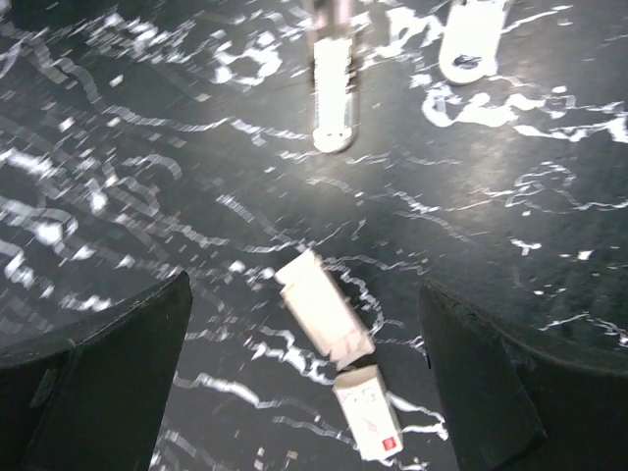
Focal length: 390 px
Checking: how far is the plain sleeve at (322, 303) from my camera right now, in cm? About 24.3 centimeters
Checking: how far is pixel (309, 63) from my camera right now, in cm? About 23.3 centimeters
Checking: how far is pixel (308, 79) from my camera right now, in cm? About 23.5 centimeters
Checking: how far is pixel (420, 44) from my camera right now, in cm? About 22.2 centimeters
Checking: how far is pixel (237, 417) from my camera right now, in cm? About 28.4 centimeters
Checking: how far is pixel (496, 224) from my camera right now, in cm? About 23.4 centimeters
